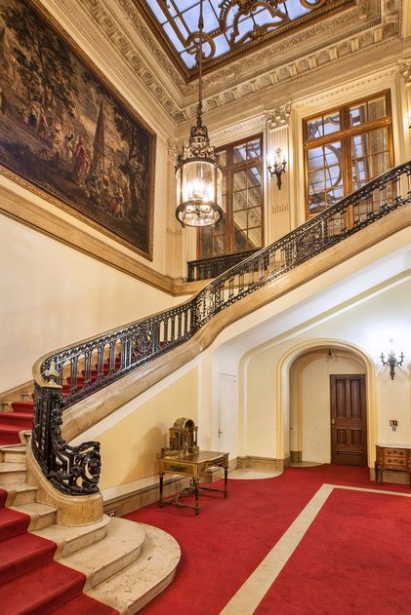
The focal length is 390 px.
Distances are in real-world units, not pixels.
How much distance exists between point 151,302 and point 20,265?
3602 mm

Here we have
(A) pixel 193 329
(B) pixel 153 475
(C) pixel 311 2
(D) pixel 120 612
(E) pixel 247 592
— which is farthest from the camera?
(C) pixel 311 2

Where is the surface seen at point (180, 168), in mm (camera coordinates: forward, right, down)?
(5383, -348, -1928)

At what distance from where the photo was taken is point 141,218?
9247 mm

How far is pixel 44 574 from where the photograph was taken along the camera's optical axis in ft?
8.67

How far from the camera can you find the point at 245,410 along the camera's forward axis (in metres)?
7.98

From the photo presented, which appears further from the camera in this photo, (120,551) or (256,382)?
(256,382)

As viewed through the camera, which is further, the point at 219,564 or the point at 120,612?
the point at 219,564

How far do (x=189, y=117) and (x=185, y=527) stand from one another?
1013 cm

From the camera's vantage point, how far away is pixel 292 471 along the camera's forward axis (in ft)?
25.0

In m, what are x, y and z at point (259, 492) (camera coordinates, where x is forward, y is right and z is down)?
(6.01, 0.84, 2.91)

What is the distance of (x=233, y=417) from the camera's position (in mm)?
7703

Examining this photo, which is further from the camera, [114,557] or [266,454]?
[266,454]

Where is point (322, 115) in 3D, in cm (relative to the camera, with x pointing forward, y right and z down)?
(947, 287, -471)

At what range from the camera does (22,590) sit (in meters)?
2.47

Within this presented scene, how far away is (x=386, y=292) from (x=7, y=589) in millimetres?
6982

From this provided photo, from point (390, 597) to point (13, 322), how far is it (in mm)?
5552

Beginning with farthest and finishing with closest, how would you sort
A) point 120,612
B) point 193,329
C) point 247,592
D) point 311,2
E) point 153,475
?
point 311,2 > point 193,329 > point 153,475 > point 247,592 > point 120,612

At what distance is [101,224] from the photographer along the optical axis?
7916mm

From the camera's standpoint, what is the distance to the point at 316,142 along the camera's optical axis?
937cm

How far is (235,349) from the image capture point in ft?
24.4

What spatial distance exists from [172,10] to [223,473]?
33.3ft

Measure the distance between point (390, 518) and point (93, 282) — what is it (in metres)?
6.17
